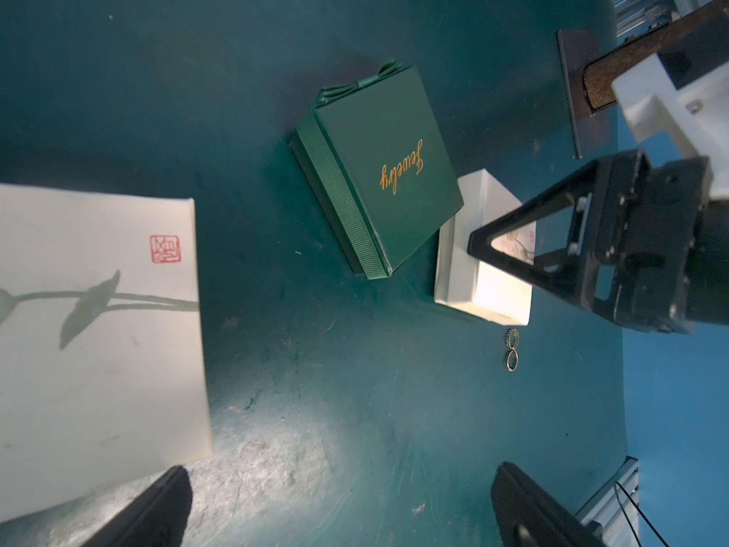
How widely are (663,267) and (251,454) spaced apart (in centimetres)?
20.2

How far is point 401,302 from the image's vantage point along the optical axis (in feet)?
0.708

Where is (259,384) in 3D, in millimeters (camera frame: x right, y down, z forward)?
(-54, 53, 150)

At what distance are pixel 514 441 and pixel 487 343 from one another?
0.338ft

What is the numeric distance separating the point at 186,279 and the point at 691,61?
0.249 meters

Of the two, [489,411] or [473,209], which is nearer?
[473,209]

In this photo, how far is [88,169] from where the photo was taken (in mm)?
114

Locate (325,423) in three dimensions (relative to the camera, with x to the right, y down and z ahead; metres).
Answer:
(-0.023, 0.082, 0.173)

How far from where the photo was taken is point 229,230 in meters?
0.146

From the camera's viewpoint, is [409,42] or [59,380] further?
[409,42]

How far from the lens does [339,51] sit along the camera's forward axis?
0.635ft

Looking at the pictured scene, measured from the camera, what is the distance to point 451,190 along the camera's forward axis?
200mm

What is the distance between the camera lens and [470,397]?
0.261 metres

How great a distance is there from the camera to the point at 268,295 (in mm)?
156

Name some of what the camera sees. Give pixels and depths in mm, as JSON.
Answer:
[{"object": "dark green jewelry box", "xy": [383, 171], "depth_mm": 165}, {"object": "small white box", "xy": [482, 284], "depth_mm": 209}]

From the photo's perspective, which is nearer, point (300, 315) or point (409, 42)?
point (300, 315)

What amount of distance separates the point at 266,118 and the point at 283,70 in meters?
0.029

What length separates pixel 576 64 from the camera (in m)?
0.419
